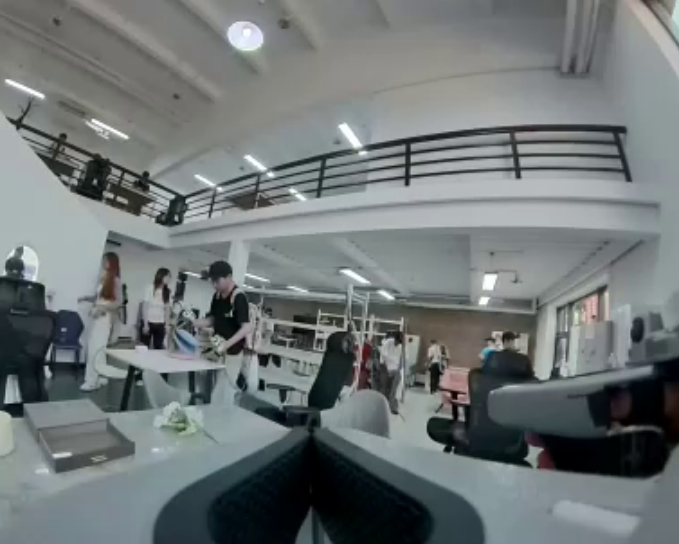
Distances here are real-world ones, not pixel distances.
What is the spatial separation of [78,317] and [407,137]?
513.4cm

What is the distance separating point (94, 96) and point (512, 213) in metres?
8.677

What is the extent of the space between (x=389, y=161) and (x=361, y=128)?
2.565 m

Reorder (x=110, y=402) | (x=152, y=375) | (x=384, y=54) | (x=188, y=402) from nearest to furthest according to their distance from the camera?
(x=152, y=375) → (x=188, y=402) → (x=110, y=402) → (x=384, y=54)

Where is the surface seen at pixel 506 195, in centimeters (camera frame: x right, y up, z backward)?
(171.1, 79.4, -256.2)

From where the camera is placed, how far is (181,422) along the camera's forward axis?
765 mm

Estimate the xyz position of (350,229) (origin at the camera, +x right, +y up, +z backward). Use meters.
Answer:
(0.138, 0.529, -3.382)

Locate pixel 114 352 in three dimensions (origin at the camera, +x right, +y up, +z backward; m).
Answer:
(-1.643, -0.570, -1.543)

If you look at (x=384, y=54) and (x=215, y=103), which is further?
(x=215, y=103)

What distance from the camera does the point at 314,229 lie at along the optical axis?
3644 millimetres

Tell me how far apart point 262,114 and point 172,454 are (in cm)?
609.0

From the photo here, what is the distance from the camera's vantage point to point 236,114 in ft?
17.970

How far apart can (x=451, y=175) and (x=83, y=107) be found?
26.514 ft

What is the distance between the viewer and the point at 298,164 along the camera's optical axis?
4416 mm

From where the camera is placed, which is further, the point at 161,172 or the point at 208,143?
the point at 161,172

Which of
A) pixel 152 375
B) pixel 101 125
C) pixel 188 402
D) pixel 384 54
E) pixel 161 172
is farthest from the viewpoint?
pixel 161 172

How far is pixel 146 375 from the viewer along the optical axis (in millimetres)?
1147

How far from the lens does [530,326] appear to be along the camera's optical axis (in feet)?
21.340

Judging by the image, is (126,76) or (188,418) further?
(126,76)

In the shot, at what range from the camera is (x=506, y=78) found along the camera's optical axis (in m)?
3.351

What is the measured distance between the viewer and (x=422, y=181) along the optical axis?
340.1 centimetres

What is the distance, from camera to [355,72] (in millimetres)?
4406

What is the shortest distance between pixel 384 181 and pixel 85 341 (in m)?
4.704
